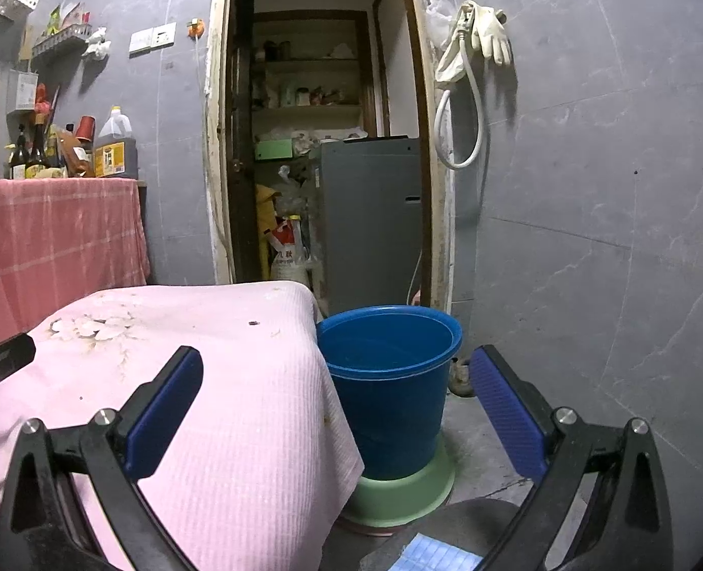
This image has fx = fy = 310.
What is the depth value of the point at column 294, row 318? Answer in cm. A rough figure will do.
I'd say 38 centimeters.
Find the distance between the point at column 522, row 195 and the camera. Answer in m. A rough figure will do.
I'd estimate 0.73 meters.
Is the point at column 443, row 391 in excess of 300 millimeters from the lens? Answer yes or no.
Yes
